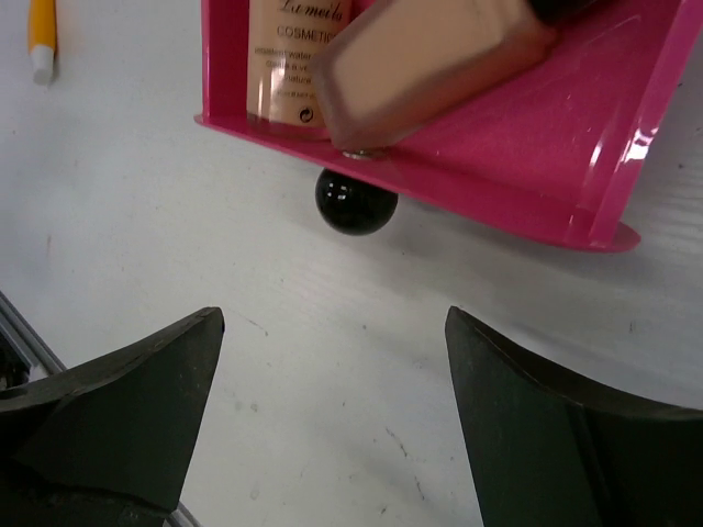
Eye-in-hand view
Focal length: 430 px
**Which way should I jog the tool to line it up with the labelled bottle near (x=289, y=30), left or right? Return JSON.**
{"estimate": "left"}

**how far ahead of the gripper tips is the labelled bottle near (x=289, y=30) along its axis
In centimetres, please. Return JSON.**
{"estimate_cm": 7.4}

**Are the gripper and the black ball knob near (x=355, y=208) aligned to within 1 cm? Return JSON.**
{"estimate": false}

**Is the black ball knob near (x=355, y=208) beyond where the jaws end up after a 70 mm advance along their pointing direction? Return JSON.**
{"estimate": false}

